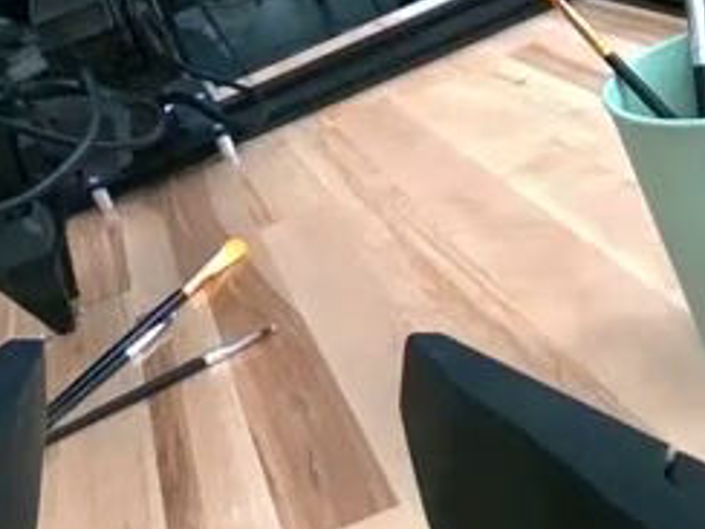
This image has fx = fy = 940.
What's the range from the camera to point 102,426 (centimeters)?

45.8 centimeters

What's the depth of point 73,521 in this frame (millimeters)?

402 millimeters

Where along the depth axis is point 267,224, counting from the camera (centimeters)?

60.1 centimeters

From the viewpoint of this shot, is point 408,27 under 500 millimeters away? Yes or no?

no

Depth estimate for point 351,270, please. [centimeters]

52.0 centimeters

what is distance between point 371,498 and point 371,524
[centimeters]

1.3 centimeters

